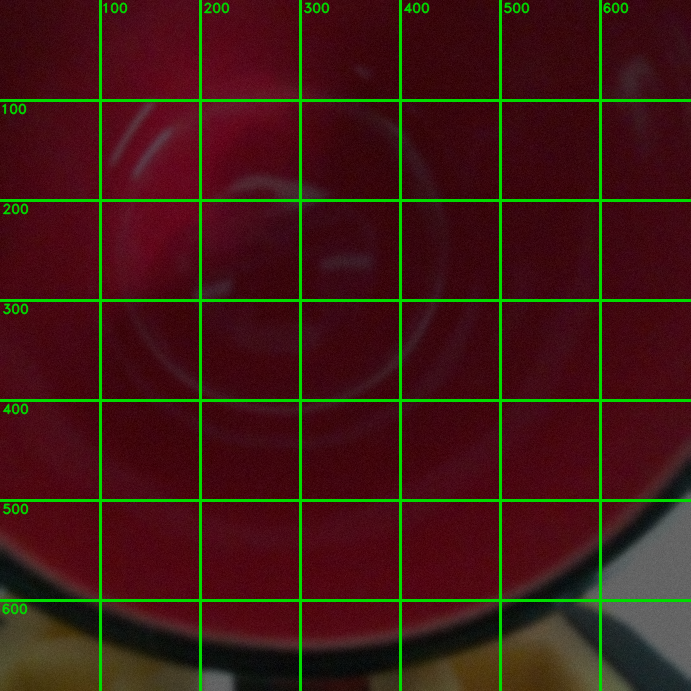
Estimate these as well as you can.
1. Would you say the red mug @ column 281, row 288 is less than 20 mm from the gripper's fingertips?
nope
